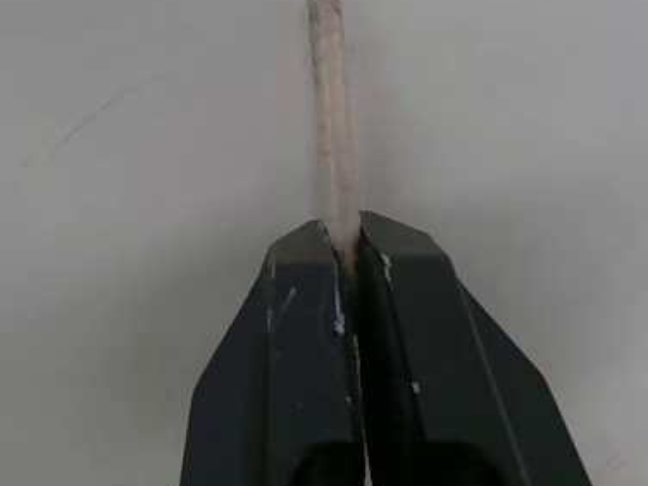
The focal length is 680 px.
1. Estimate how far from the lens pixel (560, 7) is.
0.113 metres.
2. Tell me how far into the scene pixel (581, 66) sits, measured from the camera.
0.112 metres.
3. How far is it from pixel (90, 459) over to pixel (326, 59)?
0.068 metres.
